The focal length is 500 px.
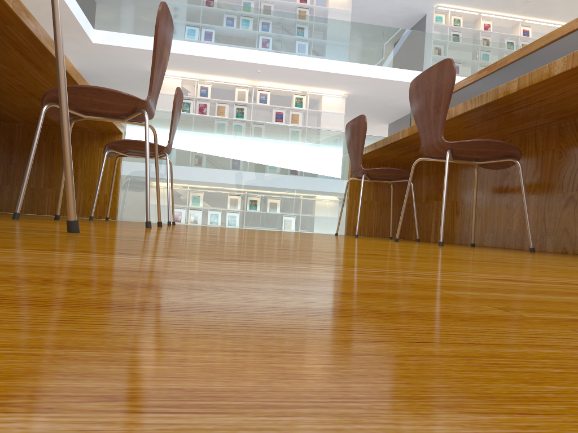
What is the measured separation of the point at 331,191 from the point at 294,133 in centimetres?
51

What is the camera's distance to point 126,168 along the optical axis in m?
3.33

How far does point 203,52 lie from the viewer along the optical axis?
8266mm

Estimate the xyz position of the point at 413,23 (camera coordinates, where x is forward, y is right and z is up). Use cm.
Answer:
(1118, 278, 430)

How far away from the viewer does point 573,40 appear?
2190mm

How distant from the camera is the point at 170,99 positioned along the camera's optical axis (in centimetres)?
934

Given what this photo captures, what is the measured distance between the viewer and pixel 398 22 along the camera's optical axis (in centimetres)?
1118

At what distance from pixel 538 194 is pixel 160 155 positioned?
71.4 inches

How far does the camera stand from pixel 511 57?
2625 millimetres

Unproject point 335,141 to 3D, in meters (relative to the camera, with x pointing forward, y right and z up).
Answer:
(3.70, 0.34, 0.55)

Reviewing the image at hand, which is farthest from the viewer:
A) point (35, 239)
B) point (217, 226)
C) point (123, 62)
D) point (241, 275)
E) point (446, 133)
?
point (123, 62)

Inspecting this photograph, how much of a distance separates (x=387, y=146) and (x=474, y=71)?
7192 millimetres

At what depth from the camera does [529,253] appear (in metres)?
1.48

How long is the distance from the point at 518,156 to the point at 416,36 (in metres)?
7.89

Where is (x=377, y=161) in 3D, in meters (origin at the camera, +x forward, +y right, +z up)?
(3.67, 0.65, 0.40)

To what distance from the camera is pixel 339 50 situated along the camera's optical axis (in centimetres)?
878

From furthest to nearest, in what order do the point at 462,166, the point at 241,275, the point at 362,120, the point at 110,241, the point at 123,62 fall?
the point at 123,62, the point at 462,166, the point at 362,120, the point at 110,241, the point at 241,275

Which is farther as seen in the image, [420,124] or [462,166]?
[462,166]

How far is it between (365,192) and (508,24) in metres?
9.13

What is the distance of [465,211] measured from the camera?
9.51ft

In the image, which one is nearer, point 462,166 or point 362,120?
point 362,120

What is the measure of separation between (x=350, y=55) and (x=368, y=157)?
19.3 ft

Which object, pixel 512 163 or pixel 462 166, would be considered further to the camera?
pixel 462 166
